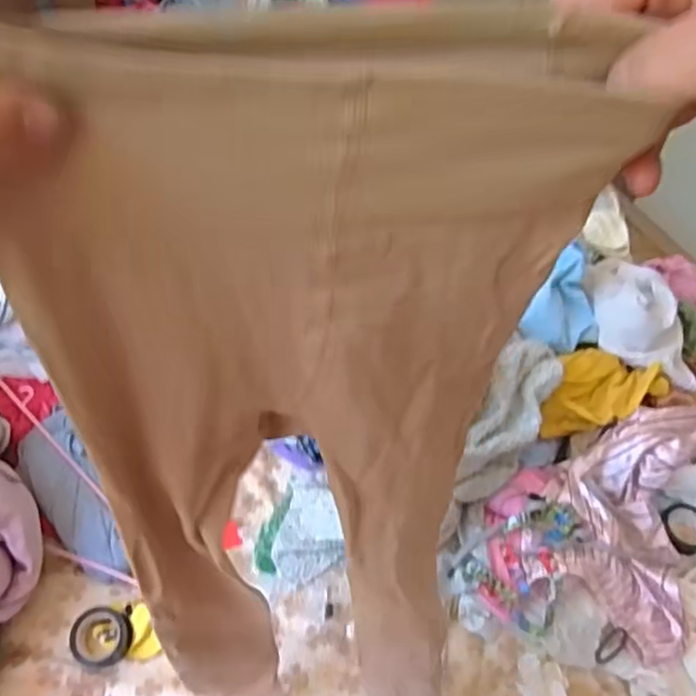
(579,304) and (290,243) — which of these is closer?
(290,243)

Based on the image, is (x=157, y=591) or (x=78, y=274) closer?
(x=78, y=274)

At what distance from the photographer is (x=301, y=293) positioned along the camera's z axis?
273 mm

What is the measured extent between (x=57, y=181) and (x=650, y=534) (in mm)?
930

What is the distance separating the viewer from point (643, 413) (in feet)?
3.111

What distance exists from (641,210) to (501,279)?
1.931 m

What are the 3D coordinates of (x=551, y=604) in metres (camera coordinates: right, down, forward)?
(0.249, 0.315, 0.834)

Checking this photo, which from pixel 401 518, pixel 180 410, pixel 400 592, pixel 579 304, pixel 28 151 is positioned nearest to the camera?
pixel 28 151

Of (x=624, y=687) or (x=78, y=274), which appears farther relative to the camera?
(x=624, y=687)

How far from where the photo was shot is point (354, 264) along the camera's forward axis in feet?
0.886

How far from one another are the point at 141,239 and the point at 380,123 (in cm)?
9.6

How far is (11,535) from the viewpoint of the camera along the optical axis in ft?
2.452

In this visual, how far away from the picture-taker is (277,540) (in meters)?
0.887

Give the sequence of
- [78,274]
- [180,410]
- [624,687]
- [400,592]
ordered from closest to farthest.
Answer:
[78,274]
[180,410]
[400,592]
[624,687]

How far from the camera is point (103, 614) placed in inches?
31.65

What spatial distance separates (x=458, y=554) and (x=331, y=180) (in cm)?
71.8

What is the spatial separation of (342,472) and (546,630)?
59.2cm

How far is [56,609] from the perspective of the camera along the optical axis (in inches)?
31.97

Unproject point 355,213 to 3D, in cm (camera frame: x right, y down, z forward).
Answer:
(0.2, -4.9, 25.4)

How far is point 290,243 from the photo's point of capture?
259 millimetres

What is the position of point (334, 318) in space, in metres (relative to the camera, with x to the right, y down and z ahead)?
(-0.006, -0.012, 0.284)

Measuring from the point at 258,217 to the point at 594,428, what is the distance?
824 millimetres

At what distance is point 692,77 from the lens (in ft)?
0.707
